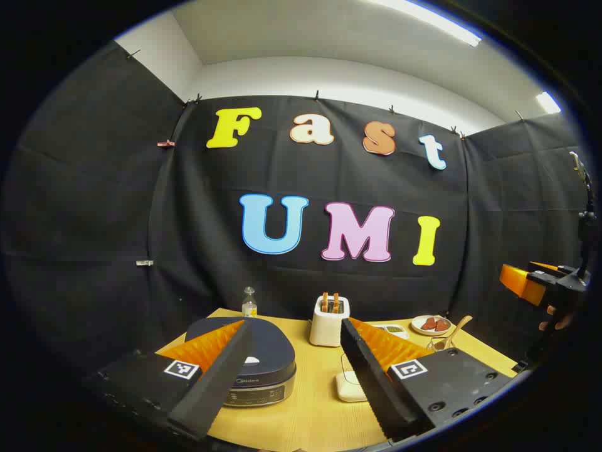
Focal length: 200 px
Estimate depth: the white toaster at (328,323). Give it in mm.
The white toaster at (328,323) sits 596 millimetres from the camera.
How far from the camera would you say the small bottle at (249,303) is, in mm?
The camera sees the small bottle at (249,303) at a depth of 752 millimetres.
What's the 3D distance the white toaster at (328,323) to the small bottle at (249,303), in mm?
Measured in 3D, the distance from the white toaster at (328,323) to the small bottle at (249,303) is 343 millimetres.
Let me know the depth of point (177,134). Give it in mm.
Point (177,134) is at a depth of 951 millimetres.
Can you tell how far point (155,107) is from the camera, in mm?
The depth at point (155,107) is 704 millimetres.
